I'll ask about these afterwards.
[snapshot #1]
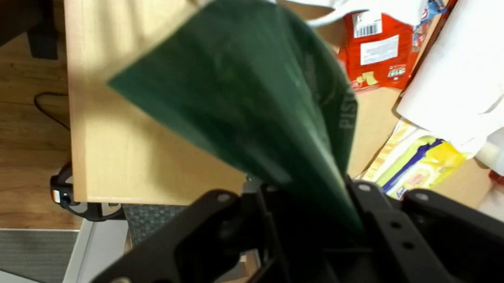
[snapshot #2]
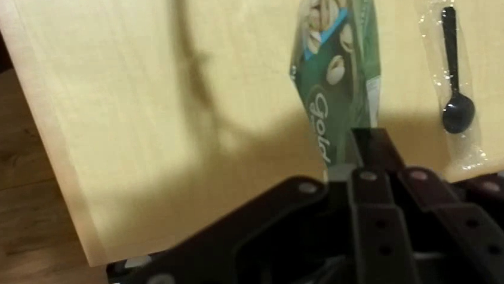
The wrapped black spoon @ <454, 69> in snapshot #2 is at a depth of 440mm.
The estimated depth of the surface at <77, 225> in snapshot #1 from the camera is 1563mm.
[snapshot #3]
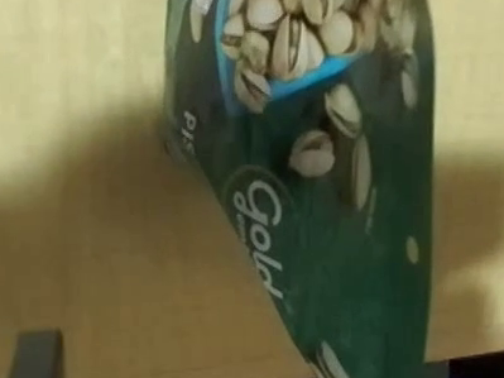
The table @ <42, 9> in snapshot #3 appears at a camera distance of 379mm.
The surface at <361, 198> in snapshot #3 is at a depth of 252mm.
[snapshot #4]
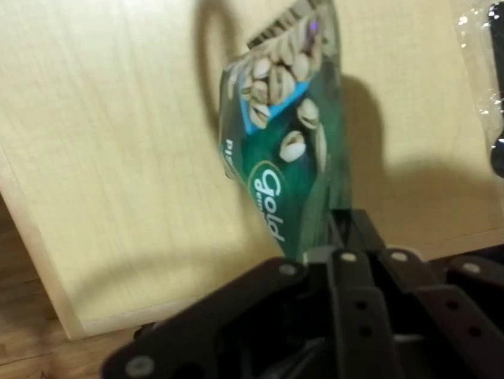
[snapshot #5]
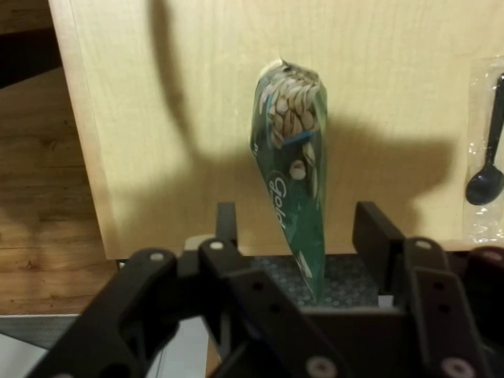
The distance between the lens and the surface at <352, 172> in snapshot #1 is 690mm.
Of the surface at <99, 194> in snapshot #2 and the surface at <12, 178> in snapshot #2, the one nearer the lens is the surface at <99, 194> in snapshot #2.
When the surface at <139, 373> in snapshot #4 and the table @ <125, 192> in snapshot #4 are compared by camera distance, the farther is the table @ <125, 192> in snapshot #4.
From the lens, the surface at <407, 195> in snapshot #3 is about 235mm away.
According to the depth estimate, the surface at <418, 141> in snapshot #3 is 227mm from the camera.
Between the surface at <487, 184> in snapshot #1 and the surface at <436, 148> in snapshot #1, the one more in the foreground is the surface at <436, 148> in snapshot #1.
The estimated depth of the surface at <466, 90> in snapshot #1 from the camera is 537mm.
